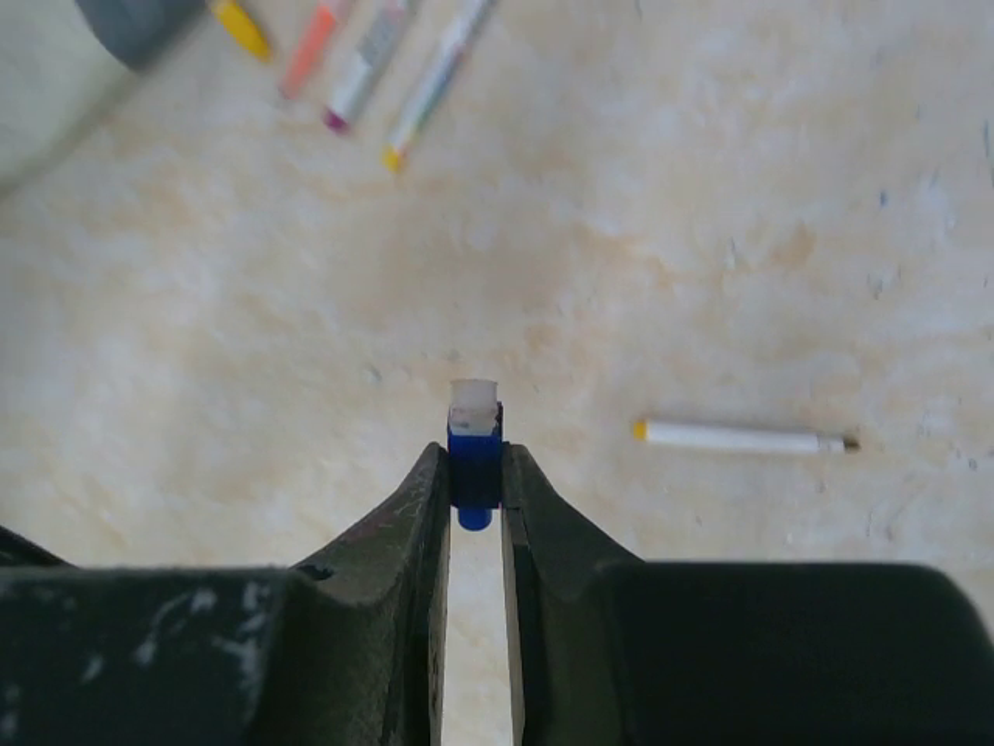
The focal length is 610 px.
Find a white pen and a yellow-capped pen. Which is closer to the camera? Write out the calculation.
White pen: at (654, 431), depth ≈ 25.7 cm
Yellow-capped pen: at (243, 30), depth ≈ 30.6 cm
Comparison: 25.7 < 30.6
Answer: white pen
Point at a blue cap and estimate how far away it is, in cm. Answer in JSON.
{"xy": [474, 519], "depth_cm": 14.4}
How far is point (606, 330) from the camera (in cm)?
26.9
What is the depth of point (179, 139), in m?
0.328
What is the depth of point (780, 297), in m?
0.251
